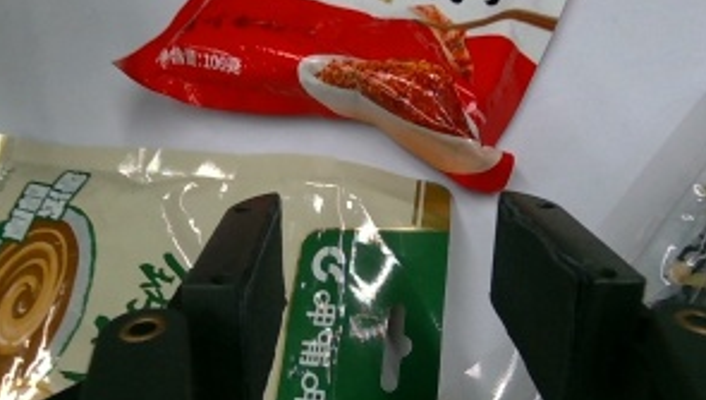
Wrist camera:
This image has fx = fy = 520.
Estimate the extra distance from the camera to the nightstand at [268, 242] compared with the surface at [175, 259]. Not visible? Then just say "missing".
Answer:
missing
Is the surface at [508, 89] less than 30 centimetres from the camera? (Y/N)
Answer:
Y
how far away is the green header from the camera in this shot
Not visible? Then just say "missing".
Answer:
15.2 centimetres
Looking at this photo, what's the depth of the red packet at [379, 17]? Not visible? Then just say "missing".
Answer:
20.2 centimetres
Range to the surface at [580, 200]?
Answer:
17.1 centimetres
